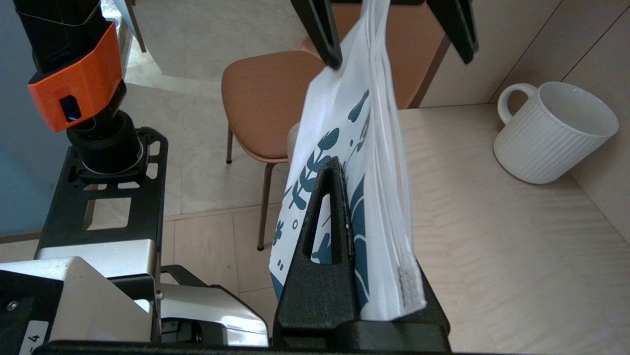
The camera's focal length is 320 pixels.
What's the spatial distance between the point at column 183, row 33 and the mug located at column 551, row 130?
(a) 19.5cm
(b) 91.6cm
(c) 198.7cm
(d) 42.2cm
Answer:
c
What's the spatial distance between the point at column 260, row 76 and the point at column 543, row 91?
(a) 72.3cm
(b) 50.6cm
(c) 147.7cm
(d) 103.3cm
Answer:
a
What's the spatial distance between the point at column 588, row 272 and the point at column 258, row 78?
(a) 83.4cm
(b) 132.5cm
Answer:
a
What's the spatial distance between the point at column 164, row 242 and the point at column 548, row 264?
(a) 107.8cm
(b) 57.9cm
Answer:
a
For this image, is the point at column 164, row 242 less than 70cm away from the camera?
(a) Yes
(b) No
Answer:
b
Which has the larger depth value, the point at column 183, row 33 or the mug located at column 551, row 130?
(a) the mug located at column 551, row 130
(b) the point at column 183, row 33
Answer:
b
